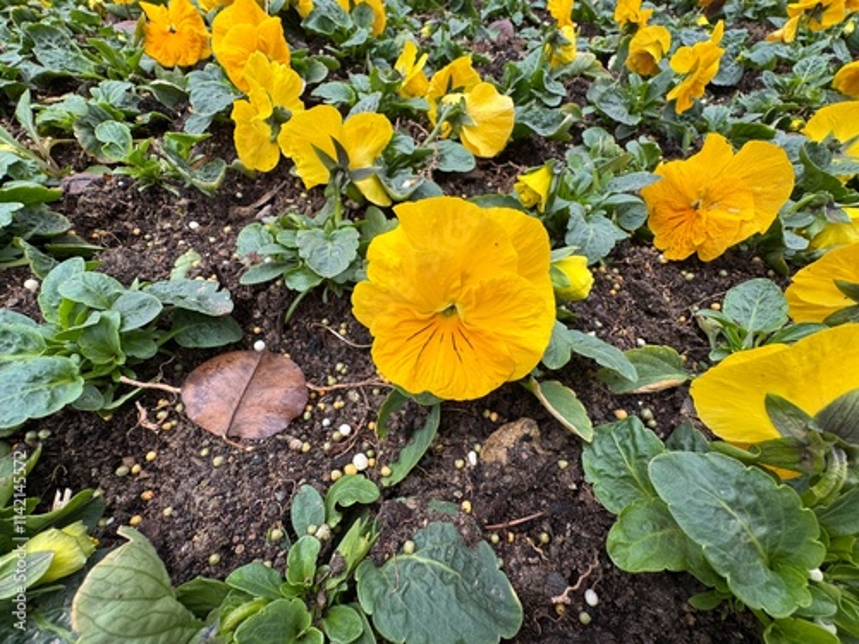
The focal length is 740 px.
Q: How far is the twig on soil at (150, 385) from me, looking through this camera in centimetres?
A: about 26.6 centimetres
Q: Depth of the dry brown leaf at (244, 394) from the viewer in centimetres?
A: about 26.7 centimetres
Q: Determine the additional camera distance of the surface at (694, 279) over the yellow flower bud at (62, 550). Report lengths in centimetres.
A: about 11.1 centimetres
